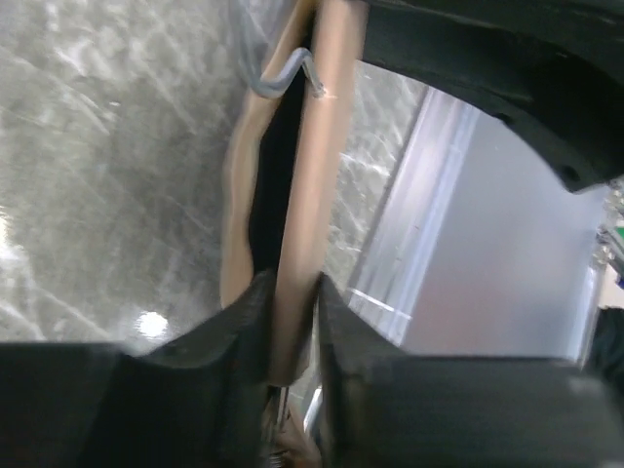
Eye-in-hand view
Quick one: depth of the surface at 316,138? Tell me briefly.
The surface at 316,138 sits 4.7in from the camera.
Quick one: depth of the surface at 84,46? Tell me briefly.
The surface at 84,46 sits 10.2in from the camera.
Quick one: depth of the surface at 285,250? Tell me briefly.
The surface at 285,250 sits 4.9in from the camera.
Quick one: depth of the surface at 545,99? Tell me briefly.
The surface at 545,99 sits 5.4in from the camera.
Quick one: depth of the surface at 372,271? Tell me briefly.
The surface at 372,271 sits 15.9in from the camera.
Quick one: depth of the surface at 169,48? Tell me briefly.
The surface at 169,48 sits 11.3in from the camera.
